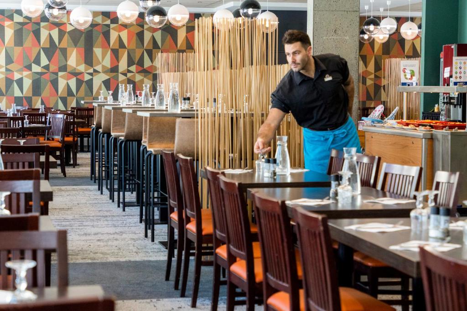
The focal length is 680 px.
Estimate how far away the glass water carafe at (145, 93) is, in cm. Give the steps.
Edges: (146, 84), (146, 106)
Actual span ≈ 28.2 cm
Apparent span = 106 − 84 = 22 px
Depth = focal length × actual span ÷ apparent span = 680 × 28.2 ÷ 22 = 871.6 cm
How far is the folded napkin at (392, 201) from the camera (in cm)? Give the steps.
Edges: (364, 201), (415, 200)
Actual span ≈ 26.2 cm
Apparent span = √((415 − 364)² + (201 − 200)²) = 51 px
Depth = focal length × actual span ÷ apparent span = 680 × 26.2 ÷ 51 = 349.3 cm
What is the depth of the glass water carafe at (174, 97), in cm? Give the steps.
Edges: (174, 82), (174, 112)
Actual span ≈ 29.5 cm
Apparent span = 112 − 82 = 30 px
Depth = focal length × actual span ÷ apparent span = 680 × 29.5 ÷ 30 = 668.7 cm
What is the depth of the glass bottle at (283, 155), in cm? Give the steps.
Edges: (281, 135), (283, 175)
Actual span ≈ 26.2 cm
Apparent span = √((283 − 281)² + (175 − 135)²) = 40 px
Depth = focal length × actual span ÷ apparent span = 680 × 26.2 ÷ 40 = 445.4 cm
